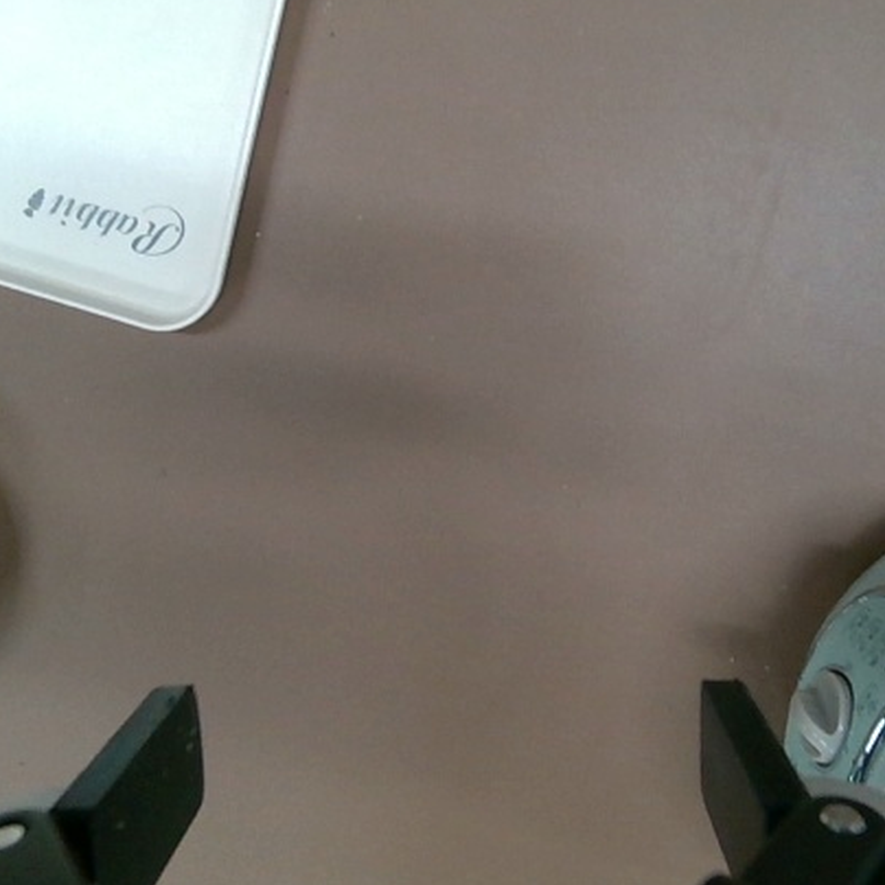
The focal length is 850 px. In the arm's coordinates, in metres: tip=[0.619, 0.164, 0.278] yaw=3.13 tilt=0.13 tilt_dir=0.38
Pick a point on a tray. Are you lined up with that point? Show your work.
Tray: at (36, 36)
Going straight down, the gripper lands at: (544, 416)
Offset right in the picture ≈ -0.257 m
Offset up in the picture ≈ 0.195 m
Picture right, in the arm's axes = (cos(yaw), sin(yaw)) = (cos(3.13), sin(3.13)) = (-1.000, 0.012)
Picture up, in the arm's axes = (-sin(yaw), cos(yaw)) = (-0.012, -1.000)
Move = offset right × picture right + offset up × picture up = -0.257 × (-1.000, 0.012) + 0.195 × (-0.012, -1.000) = (0.255, -0.198) m
New position = tip + move = (0.619, 0.164) + (0.255, -0.198) = (0.874, -0.034) m
Length of the move = √(0.255² + (-0.198)²) = 0.323 m
Lined up (within 0.02 m)? 0.323 ≥ 0.02, so no
